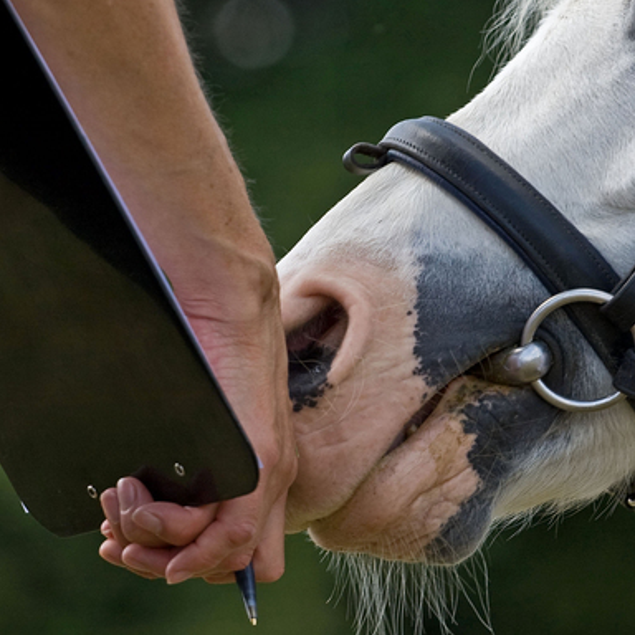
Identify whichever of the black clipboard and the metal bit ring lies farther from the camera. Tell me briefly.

The metal bit ring sits farther back.

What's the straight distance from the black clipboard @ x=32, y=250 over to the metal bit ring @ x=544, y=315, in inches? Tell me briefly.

My estimate is 11.6 in.

